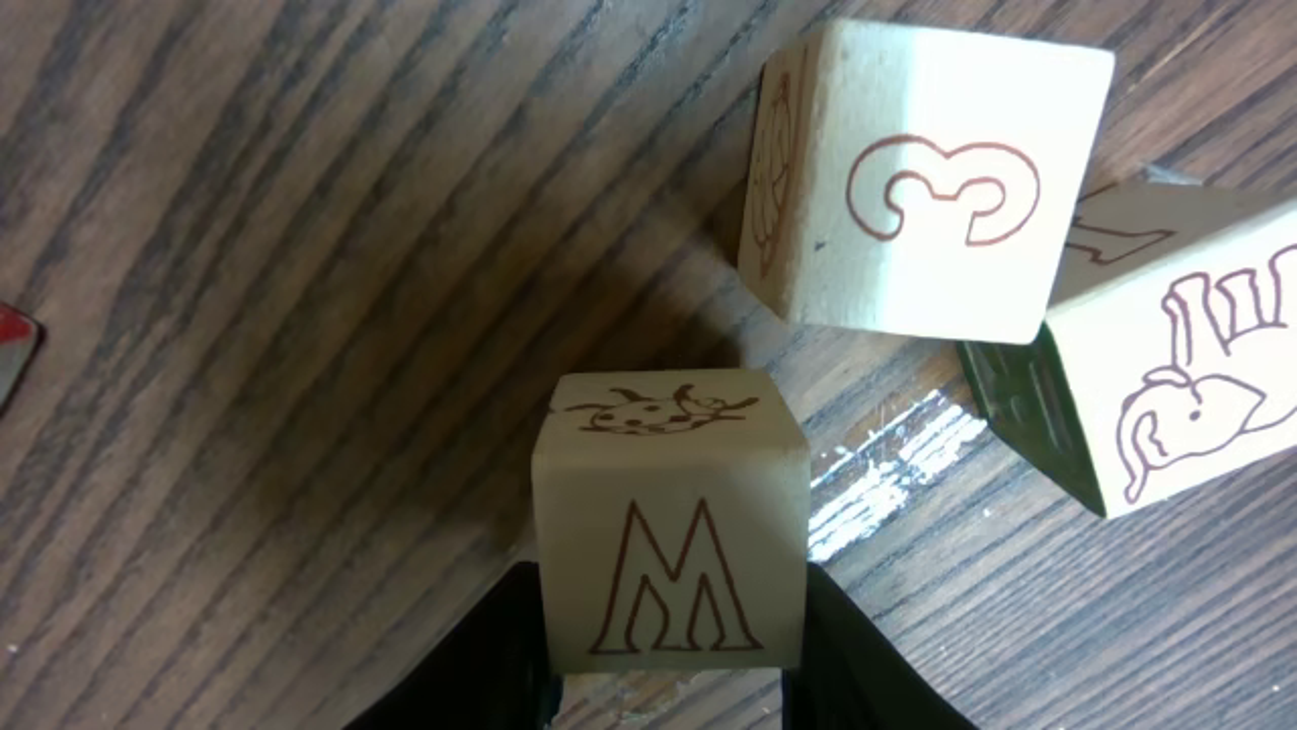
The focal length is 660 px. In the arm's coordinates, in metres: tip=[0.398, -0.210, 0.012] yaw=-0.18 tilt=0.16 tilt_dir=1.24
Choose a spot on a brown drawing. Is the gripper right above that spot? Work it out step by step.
Brown drawing: at (677, 637)
Where the gripper would land: (643, 599)
Error right in the image ~ 0.004 m
Error up in the image ~ 0.007 m (as if seen from straight overhead; perspective puts the point's pixel below the landing spot)
Image right, in the arm's axes = (cos(yaw), sin(yaw)) = (cos(-0.18), sin(-0.18)) = (0.984, -0.179)
Image up, in the arm's axes = (-sin(yaw), cos(yaw)) = (0.179, 0.984)
Move = error right * image right + error up * image up = 0.004 * (0.984, -0.179) + 0.007 * (0.179, 0.984) = (0.005, 0.006) m
Target = tip + move = (0.398, -0.210) + (0.005, 0.006) = (0.403, -0.204) m
Distance to move = sqrt(0.005**2 + 0.006**2) = 0.008 m
Lined up (within 0.02 m)? 0.008 < 0.02, so yes
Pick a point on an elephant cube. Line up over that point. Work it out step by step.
Elephant cube: at (1141, 402)
Where the gripper would land: (643, 599)
Error right in the image ~ 0.056 m
Error up in the image ~ 0.035 m
Image right, in the arm's axes = (cos(yaw), sin(yaw)) = (cos(-0.18), sin(-0.18)) = (0.984, -0.179)
Image up, in the arm's axes = (-sin(yaw), cos(yaw)) = (0.179, 0.984)
Move = error right * image right + error up * image up = 0.056 * (0.984, -0.179) + 0.035 * (0.179, 0.984) = (0.061, 0.024) m
Target = tip + move = (0.398, -0.210) + (0.061, 0.024) = (0.459, -0.186) m
Distance to move = sqrt(0.061**2 + 0.024**2) = 0.066 m
Already lined up (within 0.02 m)? 0.066 >= 0.02, so no
